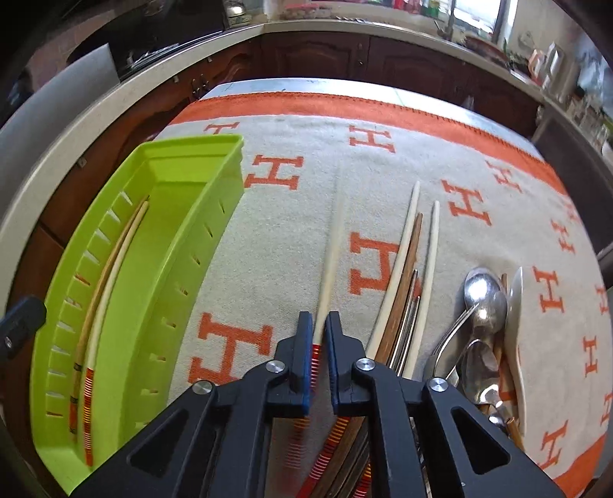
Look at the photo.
I need to know which of the point at [371, 374] and the point at [422, 75] is farther from the camera.
the point at [422, 75]
how far away is the pale chopstick at [334, 244] from the camera in this shot
In cm, please.
about 15.3 cm
Compared with the point at [376, 82], is the point at [130, 150] closer to the camera? True or false?
true
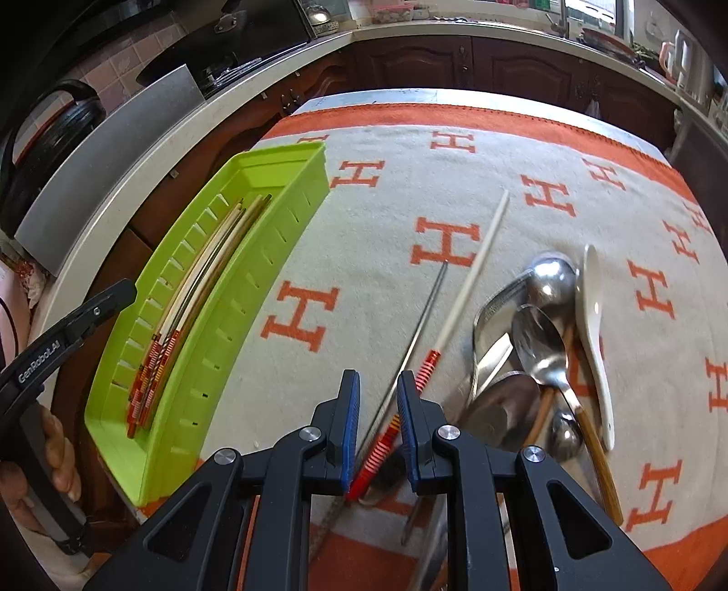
I need to know which of the red-banded chopstick at [453, 312] and the point at [336, 209] is farther from the camera.
the point at [336, 209]
how far away is the point at [528, 266] from the camera in this shot
In cm, please.
about 16.4 cm
Compared with the point at [354, 74], is the point at [388, 230] closer to the camera? True or false?
true
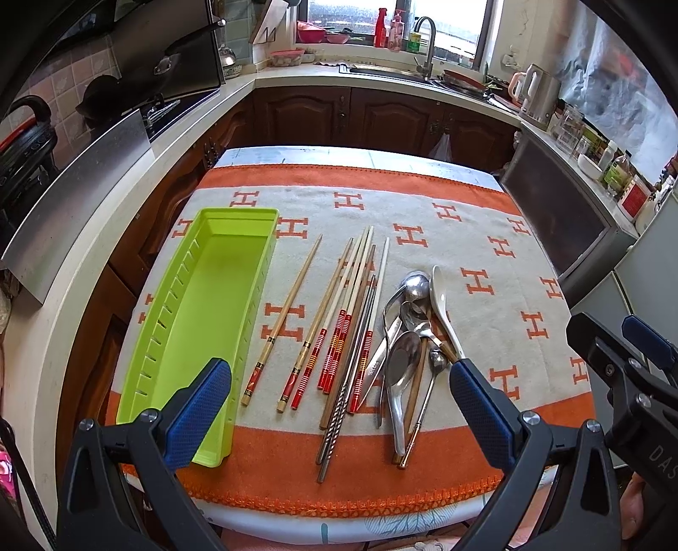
I need to know which of the point at [211, 401] and the lime green utensil tray at [208, 304] is farther from the camera.
the lime green utensil tray at [208, 304]
how far away is the point at [426, 99] from the camera in this shot
In cm, please.
about 74.0 cm
Compared with the point at [536, 198], is the point at [240, 247] closer to the camera? True or false?
true
